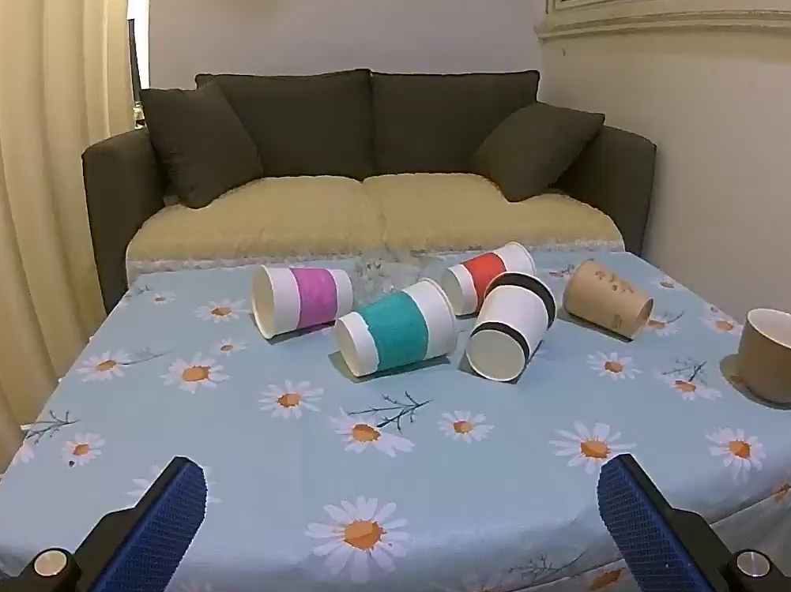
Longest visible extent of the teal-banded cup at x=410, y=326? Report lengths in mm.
Judging from the image, the teal-banded cup at x=410, y=326 is about 102 millimetres long.
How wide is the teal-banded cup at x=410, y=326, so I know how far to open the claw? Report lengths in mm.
The physical width of the teal-banded cup at x=410, y=326 comes out to 61 millimetres.
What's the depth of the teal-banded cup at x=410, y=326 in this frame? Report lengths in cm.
The teal-banded cup at x=410, y=326 appears at a camera distance of 41.3 centimetres.
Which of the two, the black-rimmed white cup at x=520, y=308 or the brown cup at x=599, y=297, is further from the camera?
Of the black-rimmed white cup at x=520, y=308 and the brown cup at x=599, y=297, the more distant from the viewpoint is the brown cup.
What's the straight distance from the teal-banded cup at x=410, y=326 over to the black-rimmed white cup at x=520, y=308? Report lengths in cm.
In the real scene, the teal-banded cup at x=410, y=326 and the black-rimmed white cup at x=520, y=308 are separated by 10.0 centimetres, point to point.
